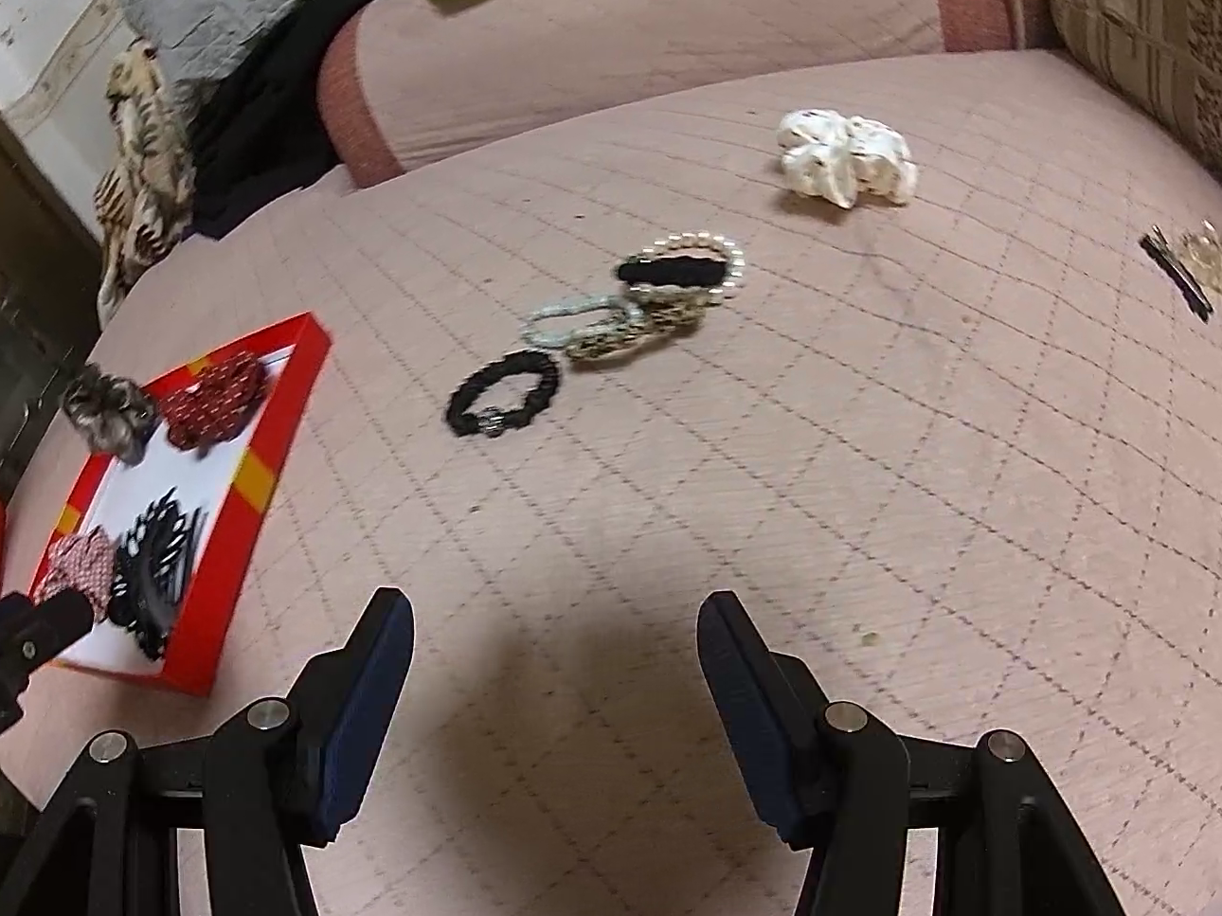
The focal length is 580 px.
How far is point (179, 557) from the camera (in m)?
0.295
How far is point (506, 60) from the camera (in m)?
0.507
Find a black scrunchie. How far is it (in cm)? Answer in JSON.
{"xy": [493, 421], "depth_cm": 27.7}
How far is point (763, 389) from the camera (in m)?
0.234
